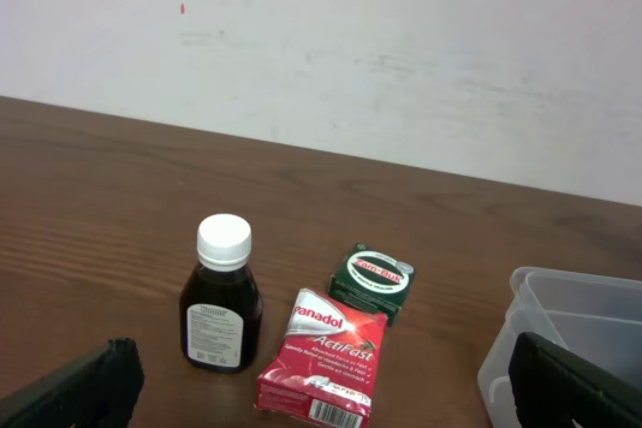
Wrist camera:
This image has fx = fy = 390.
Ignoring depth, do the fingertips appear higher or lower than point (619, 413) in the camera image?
higher
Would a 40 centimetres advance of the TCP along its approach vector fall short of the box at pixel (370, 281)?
no
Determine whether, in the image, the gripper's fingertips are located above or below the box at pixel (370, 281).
below
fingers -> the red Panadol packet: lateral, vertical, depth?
right: 0.1 centimetres, down: 12.0 centimetres, forward: 9.8 centimetres
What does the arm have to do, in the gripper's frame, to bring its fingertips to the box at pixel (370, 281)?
right: 4.6 centimetres, down: 12.3 centimetres, forward: 20.2 centimetres
